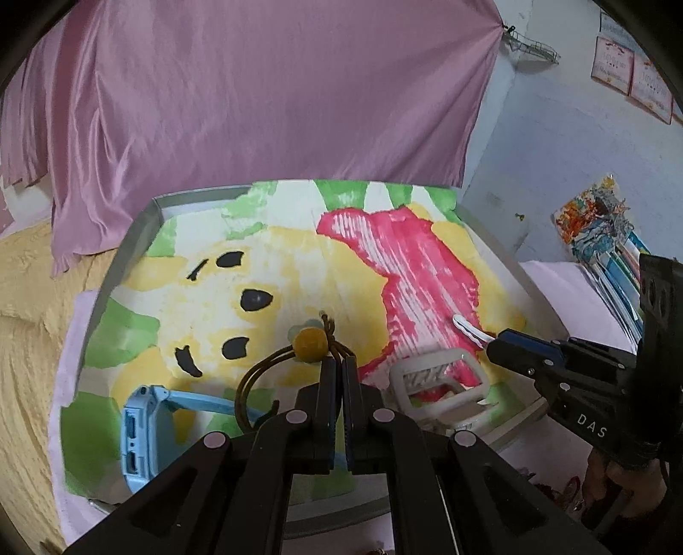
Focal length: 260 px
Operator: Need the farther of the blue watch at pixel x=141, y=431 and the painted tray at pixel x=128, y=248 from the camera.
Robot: The painted tray
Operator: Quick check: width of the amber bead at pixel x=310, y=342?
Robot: 0.017 meters
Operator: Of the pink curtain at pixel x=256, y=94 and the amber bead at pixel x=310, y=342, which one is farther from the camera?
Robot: The pink curtain
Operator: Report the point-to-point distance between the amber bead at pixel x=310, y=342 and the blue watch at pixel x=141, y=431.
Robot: 0.088 meters
